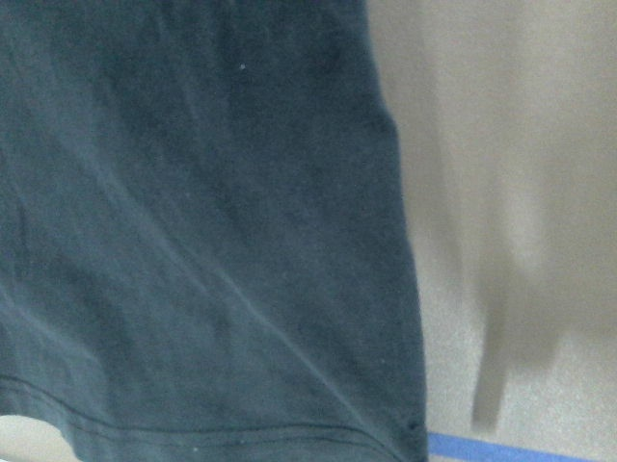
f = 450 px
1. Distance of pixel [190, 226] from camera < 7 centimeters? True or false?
false
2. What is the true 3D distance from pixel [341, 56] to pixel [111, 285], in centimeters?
13.4 centimeters
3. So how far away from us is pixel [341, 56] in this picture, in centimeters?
12.3 centimeters
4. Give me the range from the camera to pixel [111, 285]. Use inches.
7.4 inches
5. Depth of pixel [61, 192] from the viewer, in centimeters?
18.0 centimeters
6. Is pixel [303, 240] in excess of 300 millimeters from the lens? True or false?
false
